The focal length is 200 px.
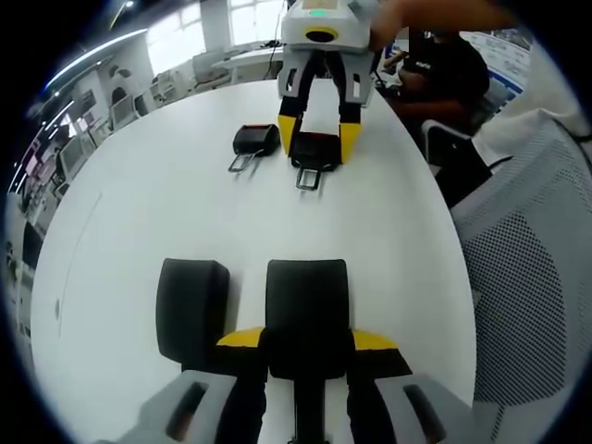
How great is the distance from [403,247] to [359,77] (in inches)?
6.87

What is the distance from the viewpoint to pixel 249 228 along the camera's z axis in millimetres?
164

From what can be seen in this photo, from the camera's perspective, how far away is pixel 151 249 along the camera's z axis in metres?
0.154

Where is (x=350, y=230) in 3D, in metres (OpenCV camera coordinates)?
(0.039, -0.005, 0.161)

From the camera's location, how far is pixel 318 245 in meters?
0.155

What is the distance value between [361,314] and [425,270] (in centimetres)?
6.9

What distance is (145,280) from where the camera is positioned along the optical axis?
137mm

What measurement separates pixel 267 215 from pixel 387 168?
0.146 m

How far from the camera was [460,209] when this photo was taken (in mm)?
165

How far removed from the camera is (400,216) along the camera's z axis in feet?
0.552

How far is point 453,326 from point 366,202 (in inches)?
5.50

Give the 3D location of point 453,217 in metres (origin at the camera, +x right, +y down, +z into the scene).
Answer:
(0.170, -0.021, 0.173)

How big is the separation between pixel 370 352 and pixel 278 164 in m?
0.197

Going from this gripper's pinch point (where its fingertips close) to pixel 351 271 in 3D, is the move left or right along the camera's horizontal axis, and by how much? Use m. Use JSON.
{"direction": "right", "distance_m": 0.033}

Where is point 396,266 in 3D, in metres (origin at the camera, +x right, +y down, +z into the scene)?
(0.075, 0.024, 0.144)

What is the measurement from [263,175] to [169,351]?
0.602 feet

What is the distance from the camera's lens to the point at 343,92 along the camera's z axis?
0.528ft

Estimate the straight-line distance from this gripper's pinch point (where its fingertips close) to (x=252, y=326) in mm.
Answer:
40

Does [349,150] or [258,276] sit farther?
[349,150]

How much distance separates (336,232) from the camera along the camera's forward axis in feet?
0.526

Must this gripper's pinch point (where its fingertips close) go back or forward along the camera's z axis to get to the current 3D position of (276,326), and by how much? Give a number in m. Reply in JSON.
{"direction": "back", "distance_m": 0.020}

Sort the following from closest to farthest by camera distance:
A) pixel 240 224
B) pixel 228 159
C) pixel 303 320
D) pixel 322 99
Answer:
pixel 303 320, pixel 240 224, pixel 228 159, pixel 322 99

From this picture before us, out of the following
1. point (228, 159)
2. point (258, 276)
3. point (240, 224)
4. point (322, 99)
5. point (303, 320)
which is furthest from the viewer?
point (322, 99)

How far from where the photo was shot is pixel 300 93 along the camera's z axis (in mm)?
171

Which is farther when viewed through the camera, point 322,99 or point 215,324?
point 322,99

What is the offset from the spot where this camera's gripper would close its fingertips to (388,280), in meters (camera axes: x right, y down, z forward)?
(0.061, -0.025, 0.022)
